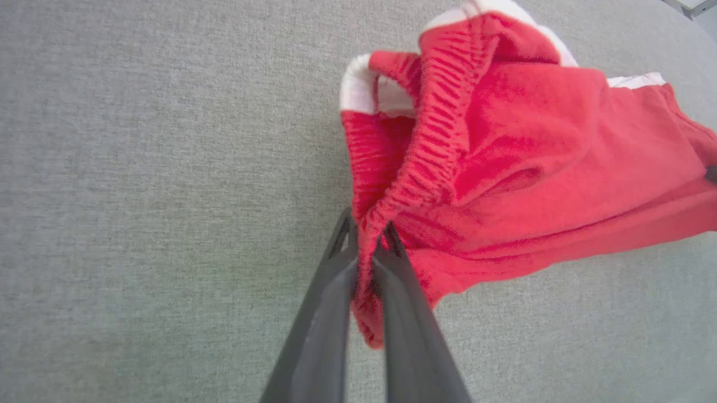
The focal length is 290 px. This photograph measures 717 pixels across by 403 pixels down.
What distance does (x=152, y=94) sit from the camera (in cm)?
12.4

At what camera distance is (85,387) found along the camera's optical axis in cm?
10.6

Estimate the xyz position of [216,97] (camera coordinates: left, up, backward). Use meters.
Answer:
(0.068, 0.050, -0.132)

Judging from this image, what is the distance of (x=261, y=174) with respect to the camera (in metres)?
0.134

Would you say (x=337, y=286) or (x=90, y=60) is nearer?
(x=337, y=286)

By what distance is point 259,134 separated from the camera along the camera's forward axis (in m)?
0.136

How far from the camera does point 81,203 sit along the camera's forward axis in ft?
0.364

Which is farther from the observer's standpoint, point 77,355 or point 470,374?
point 470,374

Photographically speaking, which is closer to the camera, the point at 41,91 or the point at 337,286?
the point at 337,286

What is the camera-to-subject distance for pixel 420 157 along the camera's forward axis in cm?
8.5

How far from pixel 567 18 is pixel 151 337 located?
1.194ft

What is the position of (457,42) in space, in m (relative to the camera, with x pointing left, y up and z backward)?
(-0.031, 0.050, -0.087)

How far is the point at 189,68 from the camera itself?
0.130 m

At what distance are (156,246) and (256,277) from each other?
0.043 m

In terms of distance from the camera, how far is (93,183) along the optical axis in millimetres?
113

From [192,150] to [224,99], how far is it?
2.9 centimetres

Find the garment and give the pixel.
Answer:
(507,169)

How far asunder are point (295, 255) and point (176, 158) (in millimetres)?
69
